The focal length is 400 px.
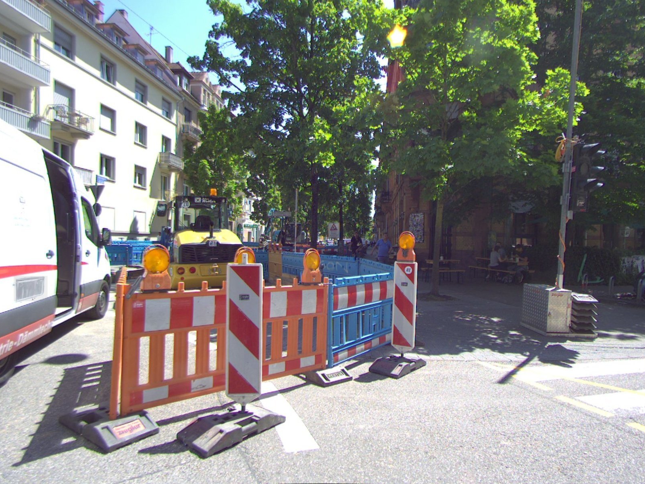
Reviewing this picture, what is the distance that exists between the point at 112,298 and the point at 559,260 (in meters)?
14.5

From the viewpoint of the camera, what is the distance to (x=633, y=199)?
42.5ft

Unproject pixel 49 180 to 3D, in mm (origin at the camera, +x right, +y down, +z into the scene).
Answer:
(-2744, -598, 4002)

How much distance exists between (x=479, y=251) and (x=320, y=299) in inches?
605

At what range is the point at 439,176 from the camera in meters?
10.9

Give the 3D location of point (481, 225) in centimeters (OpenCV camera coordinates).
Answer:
(714, -73, 1786)

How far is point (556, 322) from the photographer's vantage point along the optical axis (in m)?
7.02

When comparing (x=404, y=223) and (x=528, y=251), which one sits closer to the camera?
(x=528, y=251)

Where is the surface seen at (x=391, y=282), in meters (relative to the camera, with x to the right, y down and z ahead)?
(0.93, 0.52, 5.34)

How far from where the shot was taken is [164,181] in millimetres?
34769

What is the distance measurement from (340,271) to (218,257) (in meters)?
2.81

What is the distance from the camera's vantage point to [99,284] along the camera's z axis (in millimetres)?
6154

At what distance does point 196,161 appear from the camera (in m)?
32.5

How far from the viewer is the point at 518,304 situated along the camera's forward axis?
30.7ft

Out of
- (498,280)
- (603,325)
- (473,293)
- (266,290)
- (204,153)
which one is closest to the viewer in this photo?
(266,290)

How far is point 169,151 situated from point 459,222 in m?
27.4

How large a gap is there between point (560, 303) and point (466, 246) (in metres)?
11.8

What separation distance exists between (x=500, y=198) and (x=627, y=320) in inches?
302

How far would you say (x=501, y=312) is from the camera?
833 centimetres

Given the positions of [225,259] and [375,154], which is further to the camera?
[375,154]

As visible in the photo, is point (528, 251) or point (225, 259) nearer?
point (225, 259)

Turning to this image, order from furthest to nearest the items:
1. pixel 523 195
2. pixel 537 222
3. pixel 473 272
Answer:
pixel 537 222
pixel 473 272
pixel 523 195

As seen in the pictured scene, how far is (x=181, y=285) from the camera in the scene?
10.9 feet
